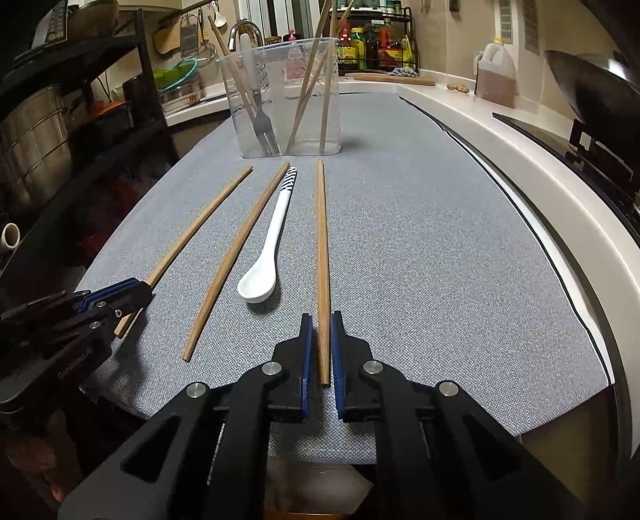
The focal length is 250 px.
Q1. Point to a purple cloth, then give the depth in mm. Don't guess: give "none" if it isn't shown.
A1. none

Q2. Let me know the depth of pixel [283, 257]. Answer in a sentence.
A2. I'd estimate 171 mm.

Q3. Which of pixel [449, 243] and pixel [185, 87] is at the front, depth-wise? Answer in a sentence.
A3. That's pixel [449, 243].

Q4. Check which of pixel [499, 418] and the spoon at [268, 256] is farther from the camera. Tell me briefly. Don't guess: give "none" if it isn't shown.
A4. the spoon at [268, 256]

